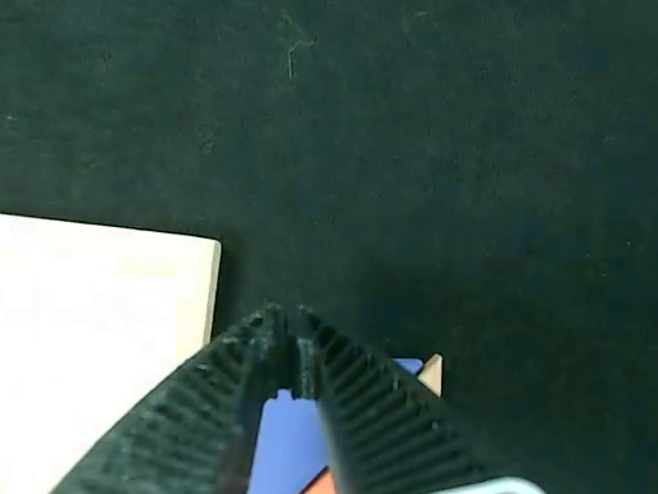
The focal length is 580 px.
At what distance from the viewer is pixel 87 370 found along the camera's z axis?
0.152 m

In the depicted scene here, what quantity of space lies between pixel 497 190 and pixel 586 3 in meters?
0.059

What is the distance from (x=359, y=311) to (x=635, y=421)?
3.10 inches

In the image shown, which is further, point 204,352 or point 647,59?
point 647,59

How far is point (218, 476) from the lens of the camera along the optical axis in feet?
0.275

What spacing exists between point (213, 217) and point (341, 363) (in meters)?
0.064

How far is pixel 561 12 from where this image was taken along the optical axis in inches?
6.42

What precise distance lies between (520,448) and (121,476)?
109 millimetres

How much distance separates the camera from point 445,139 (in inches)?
6.29

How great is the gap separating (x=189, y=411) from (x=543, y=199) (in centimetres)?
11.0

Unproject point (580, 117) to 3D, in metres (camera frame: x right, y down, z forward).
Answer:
(0.069, -0.036, 0.161)

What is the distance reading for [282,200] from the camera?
0.157 metres

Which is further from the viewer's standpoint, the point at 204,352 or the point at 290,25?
the point at 290,25

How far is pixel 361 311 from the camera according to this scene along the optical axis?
15.6 cm

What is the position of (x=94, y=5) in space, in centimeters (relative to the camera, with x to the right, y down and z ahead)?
(-6.4, -6.6, 16.0)

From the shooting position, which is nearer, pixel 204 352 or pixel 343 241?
pixel 204 352

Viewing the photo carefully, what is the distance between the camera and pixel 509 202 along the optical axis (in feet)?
0.521

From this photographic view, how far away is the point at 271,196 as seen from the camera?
0.157 m

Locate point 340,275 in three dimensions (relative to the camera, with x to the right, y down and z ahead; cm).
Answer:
(0.3, 0.8, 15.6)

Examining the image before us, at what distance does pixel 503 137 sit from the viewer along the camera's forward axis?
16.0 centimetres

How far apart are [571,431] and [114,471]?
0.119 metres
